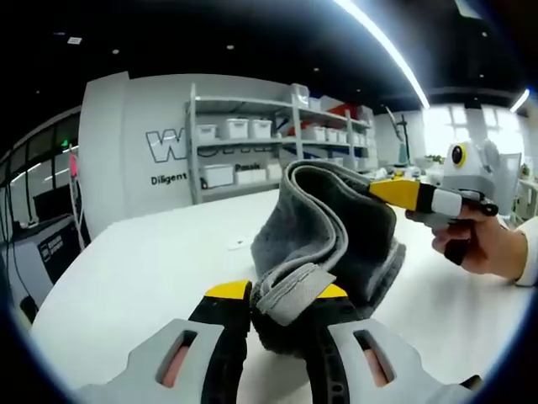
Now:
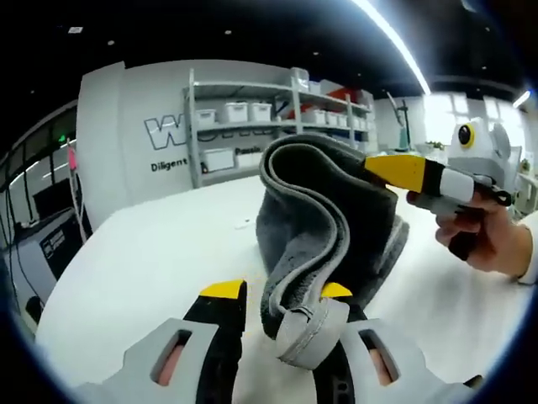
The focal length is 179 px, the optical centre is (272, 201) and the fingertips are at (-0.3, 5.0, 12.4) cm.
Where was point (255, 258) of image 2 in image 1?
[252, 277]
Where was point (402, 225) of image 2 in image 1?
[398, 248]
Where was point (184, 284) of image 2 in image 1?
[183, 296]
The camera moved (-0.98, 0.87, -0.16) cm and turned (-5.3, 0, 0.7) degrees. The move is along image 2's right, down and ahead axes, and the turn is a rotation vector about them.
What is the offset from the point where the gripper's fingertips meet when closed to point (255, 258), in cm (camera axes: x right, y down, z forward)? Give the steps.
In image 1: (252, 277)
Lens distortion: small
With the camera's turn undone = (252, 277) rotated by (5.3, 0, -0.7) degrees = (253, 258)
Shift in x = 253 − 255 = -2 px, too small to triangulate
Estimated depth ≈ 24.8 cm
Right of the camera ≈ -2.4 cm
Down from the camera ≈ 8.2 cm
Offset = (right, down, depth) − fingertips = (-2.4, 8.2, 24.8) − (-0.3, 5.0, 12.4) = (-2.1, 3.2, 12.4) cm
Between the fingers? no
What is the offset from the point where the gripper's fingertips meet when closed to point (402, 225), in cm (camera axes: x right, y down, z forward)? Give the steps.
In image 1: (398, 248)
Lens distortion: too large to triangulate
Estimated depth ≈ 23.3 cm
Right of the camera ≈ 21.2 cm
Down from the camera ≈ 4.0 cm
Offset = (right, down, depth) − fingertips = (21.2, 4.0, 23.3) − (-0.3, 5.0, 12.4) = (21.5, -1.0, 10.9) cm
Between the fingers? no
